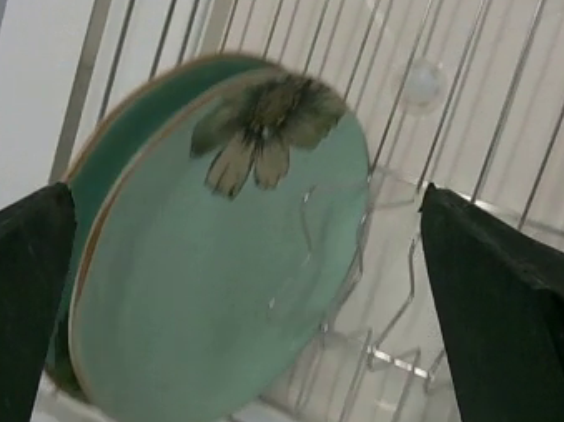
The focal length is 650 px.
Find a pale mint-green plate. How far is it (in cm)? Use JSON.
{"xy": [203, 286], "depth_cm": 33.4}
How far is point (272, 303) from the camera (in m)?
0.382
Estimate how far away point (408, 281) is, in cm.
41.8
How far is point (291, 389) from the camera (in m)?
0.435
